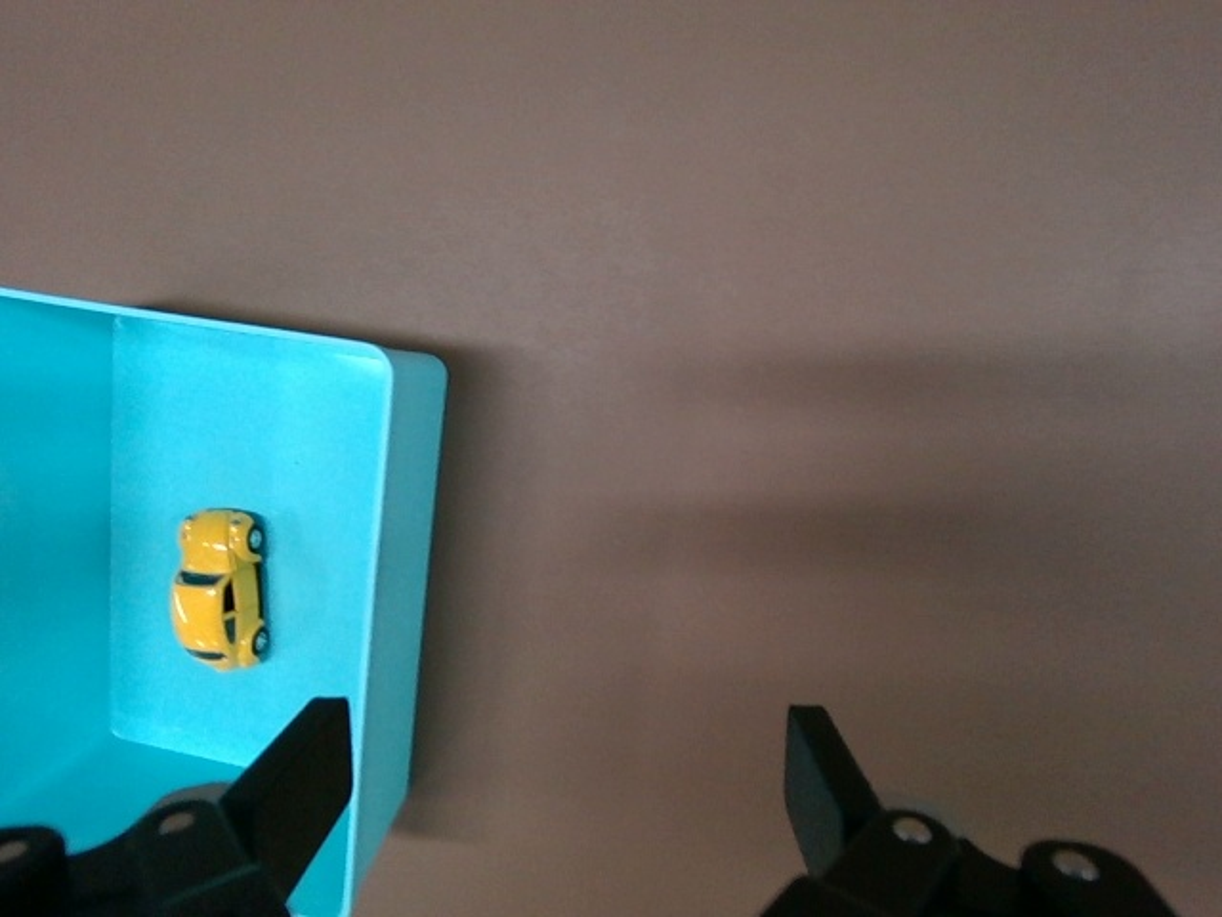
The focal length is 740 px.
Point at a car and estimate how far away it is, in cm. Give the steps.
Pixel: (224, 587)
Edges: (213, 511), (220, 669)
Size in pixels = sqrt((220 - 213)^2 + (669 - 511)^2) = 158 px
True size ≈ 10.2 cm
Distance from the camera = focal length * true size / size in pixels = 740 * 10.2 / 158 = 47.8 cm
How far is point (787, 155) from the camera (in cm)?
40.3
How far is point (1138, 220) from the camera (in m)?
0.38
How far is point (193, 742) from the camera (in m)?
0.52
